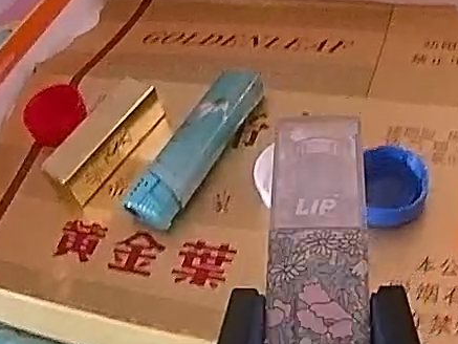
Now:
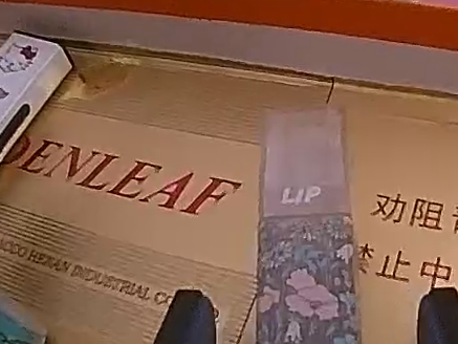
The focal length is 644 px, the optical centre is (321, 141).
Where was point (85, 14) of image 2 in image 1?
out of view
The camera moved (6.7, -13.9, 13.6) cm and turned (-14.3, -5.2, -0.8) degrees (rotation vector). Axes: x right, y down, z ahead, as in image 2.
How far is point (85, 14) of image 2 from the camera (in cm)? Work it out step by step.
Match in image 1: out of view, so can't triangulate
Estimated depth ≈ 18.4 cm
